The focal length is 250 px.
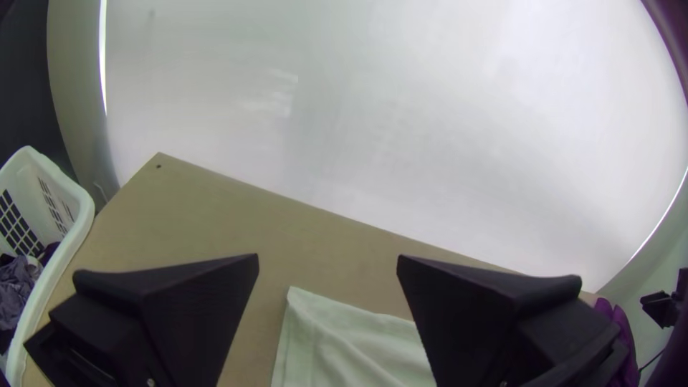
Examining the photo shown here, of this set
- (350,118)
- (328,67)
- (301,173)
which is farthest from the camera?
(301,173)

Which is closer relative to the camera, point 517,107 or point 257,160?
point 517,107

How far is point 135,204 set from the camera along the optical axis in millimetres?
226

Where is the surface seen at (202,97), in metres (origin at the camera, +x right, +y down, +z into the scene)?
(-0.209, -0.169, 0.354)

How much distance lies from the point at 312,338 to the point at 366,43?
1.095 ft

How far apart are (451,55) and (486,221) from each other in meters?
0.305

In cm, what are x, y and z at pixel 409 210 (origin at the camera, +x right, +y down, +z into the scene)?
(14.6, 2.1, 41.8)

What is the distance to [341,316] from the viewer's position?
211 mm

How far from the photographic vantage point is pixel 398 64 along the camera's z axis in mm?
277

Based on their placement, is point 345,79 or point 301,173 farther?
point 301,173

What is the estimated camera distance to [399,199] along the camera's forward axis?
1.343ft

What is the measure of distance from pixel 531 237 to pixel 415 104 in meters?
0.397

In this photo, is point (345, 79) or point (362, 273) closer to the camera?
point (362, 273)

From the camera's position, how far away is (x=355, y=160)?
1.248ft

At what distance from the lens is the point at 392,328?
0.212 metres

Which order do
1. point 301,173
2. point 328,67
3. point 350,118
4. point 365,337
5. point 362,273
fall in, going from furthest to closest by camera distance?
point 301,173
point 350,118
point 328,67
point 362,273
point 365,337

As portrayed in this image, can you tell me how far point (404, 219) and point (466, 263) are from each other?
0.154 meters

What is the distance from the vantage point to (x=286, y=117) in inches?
14.02

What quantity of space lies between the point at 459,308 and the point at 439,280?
0.014 m

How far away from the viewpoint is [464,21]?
0.215 meters

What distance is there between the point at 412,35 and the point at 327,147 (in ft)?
0.682

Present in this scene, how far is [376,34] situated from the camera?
257mm

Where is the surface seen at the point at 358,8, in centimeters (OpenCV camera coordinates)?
(4.0, -23.6, 23.8)
